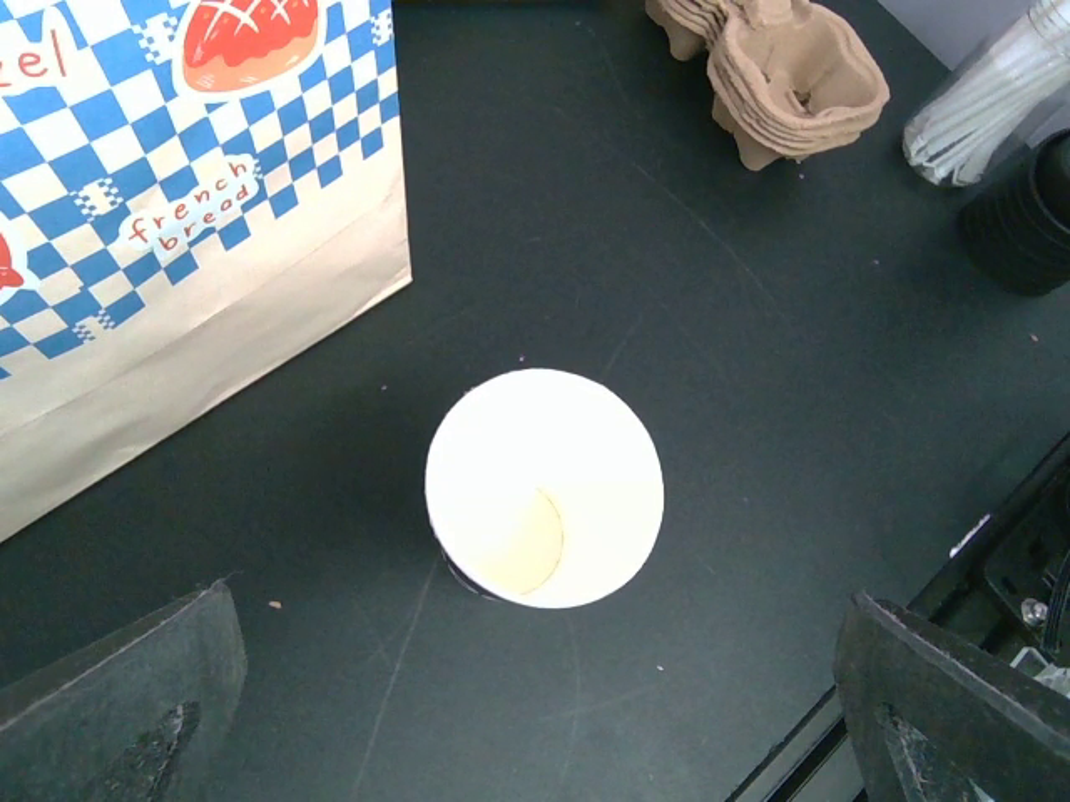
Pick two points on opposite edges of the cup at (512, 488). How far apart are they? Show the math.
Physical span ≈ 8.7 cm
Opposite edges: (425, 488), (662, 488)
Span in pixels = 662 − 425 = 237 px
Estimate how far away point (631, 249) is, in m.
0.42
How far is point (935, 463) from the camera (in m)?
0.41
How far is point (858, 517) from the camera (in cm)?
38.2
